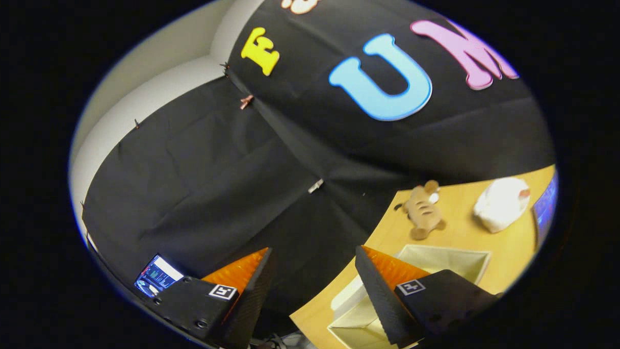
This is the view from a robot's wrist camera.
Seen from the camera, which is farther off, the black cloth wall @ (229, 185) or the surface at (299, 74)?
The black cloth wall @ (229, 185).
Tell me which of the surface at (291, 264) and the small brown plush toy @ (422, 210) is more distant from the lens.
The surface at (291, 264).
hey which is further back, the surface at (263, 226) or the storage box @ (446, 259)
The surface at (263, 226).
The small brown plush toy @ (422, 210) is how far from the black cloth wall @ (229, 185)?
912 mm.
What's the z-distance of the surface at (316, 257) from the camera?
800 mm.
